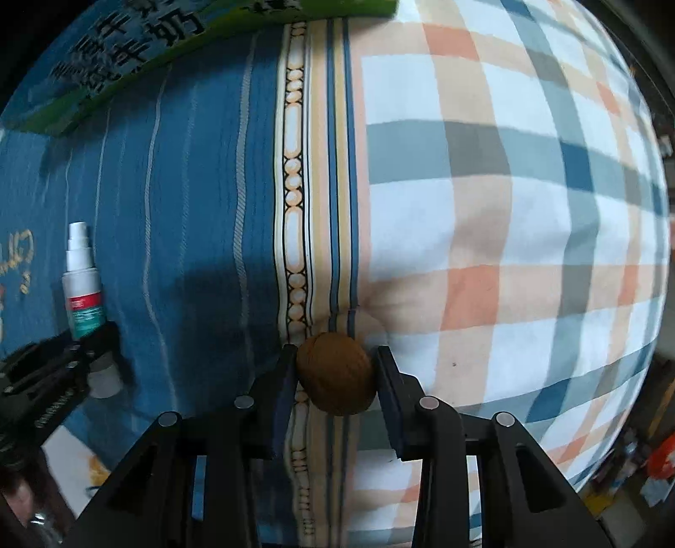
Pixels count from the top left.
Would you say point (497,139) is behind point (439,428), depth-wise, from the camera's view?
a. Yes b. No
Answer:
a.
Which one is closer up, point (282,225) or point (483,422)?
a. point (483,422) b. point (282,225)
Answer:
a.
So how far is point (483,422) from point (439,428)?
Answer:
1.8 centimetres.
